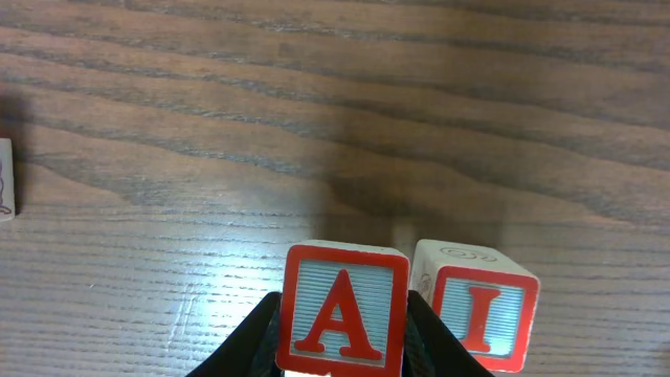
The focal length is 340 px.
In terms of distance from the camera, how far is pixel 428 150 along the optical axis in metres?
0.123

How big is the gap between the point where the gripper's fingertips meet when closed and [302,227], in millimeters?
39

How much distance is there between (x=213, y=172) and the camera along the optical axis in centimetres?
12.5

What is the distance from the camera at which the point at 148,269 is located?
130mm

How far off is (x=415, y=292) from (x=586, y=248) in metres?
0.079

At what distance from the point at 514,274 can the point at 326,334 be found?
56 millimetres

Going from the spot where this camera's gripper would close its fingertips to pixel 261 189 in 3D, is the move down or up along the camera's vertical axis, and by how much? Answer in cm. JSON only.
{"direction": "up", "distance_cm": 3.4}

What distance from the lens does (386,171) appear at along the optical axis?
0.406 feet

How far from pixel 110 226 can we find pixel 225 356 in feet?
0.318

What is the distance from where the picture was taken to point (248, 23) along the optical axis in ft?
0.393

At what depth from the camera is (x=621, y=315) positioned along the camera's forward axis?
0.417ft

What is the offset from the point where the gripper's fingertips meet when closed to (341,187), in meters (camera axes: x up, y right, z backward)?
(0.034, 0.002, -0.029)

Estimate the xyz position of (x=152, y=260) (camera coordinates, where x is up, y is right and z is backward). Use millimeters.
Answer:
(-27, -71, -130)

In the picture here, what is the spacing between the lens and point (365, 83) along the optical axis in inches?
4.75

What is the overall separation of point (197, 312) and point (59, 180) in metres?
0.072

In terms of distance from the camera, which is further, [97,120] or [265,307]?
[97,120]

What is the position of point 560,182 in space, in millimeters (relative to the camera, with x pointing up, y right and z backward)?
(2, 81, -123)

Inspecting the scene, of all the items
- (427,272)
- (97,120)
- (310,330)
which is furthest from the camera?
(97,120)

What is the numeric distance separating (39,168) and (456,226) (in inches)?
6.23

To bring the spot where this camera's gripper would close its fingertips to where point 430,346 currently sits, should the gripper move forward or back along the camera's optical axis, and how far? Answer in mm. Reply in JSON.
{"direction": "back", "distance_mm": 31}

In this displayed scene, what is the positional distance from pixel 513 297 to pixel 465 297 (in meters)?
0.014

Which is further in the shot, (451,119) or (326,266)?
(451,119)

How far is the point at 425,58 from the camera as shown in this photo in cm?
11.9

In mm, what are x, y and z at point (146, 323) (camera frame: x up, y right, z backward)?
(-53, -75, -132)

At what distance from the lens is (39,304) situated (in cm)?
13.3

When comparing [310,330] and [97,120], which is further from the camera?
[97,120]

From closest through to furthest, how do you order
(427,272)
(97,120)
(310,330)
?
(310,330) < (427,272) < (97,120)
